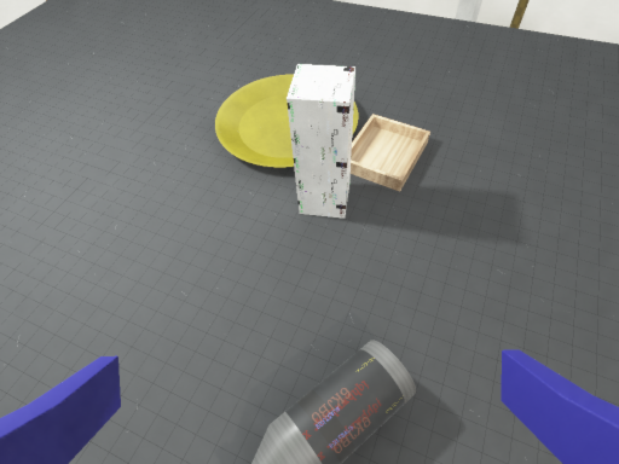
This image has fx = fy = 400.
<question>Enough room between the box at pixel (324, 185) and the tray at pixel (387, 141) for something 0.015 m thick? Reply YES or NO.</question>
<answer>YES</answer>
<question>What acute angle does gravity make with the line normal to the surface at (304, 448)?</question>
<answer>13 deg</answer>
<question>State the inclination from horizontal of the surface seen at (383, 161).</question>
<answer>0 deg</answer>
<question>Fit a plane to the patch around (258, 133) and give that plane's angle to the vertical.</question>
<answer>90 deg</answer>
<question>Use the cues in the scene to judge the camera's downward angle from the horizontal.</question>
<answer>54 deg</answer>
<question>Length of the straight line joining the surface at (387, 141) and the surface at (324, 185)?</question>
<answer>0.179 m</answer>
